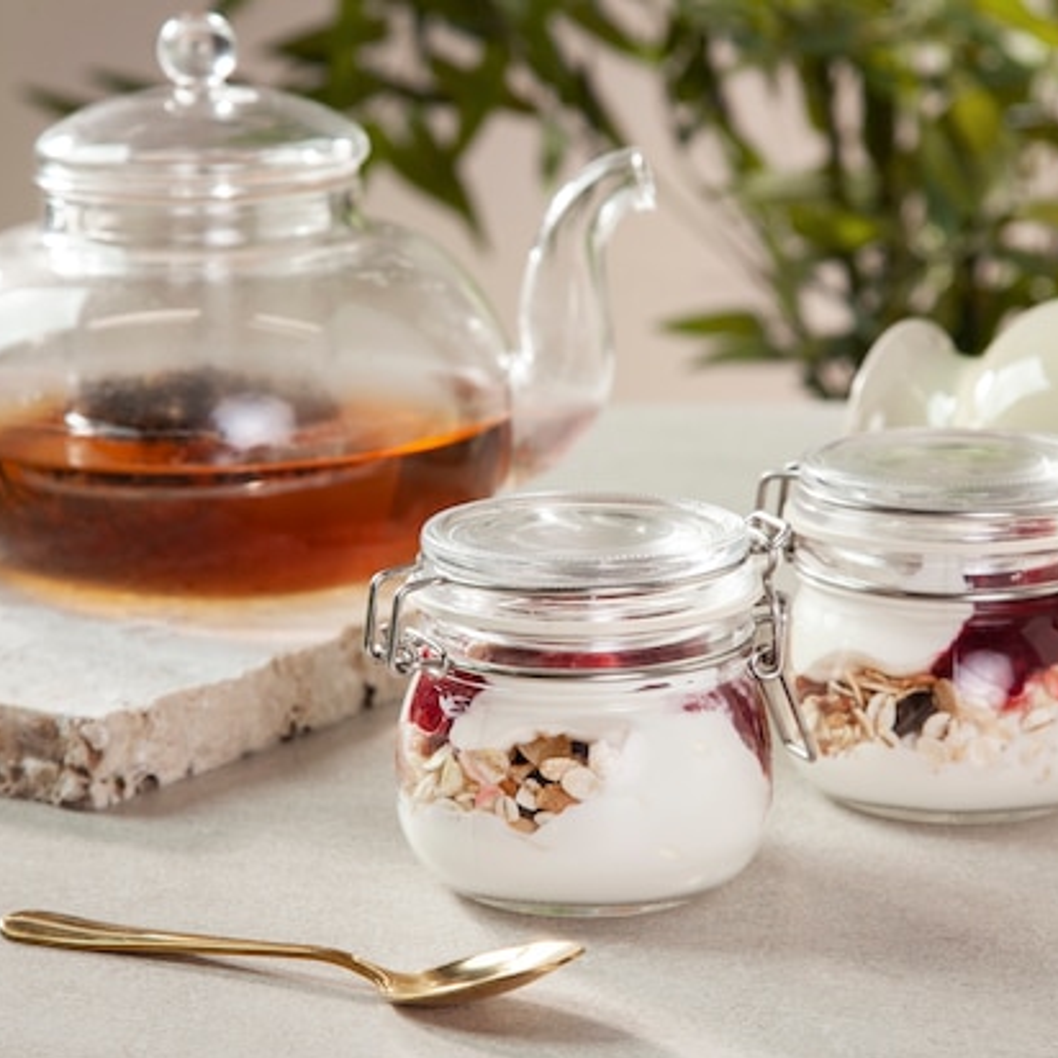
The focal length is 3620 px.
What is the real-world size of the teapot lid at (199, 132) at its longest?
9.4cm
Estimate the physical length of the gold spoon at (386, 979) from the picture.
13.1cm
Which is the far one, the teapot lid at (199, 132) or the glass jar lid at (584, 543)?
the teapot lid
